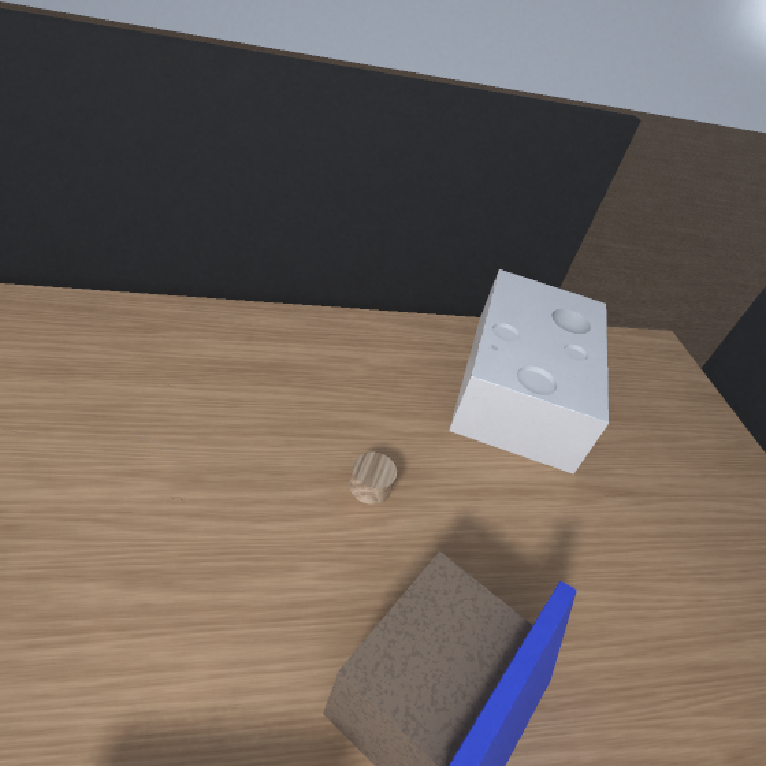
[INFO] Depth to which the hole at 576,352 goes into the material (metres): 0.005
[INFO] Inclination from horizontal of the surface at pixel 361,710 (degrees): 90
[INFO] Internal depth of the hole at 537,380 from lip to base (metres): 0.006
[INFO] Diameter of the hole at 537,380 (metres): 0.035
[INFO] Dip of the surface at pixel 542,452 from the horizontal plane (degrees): 90
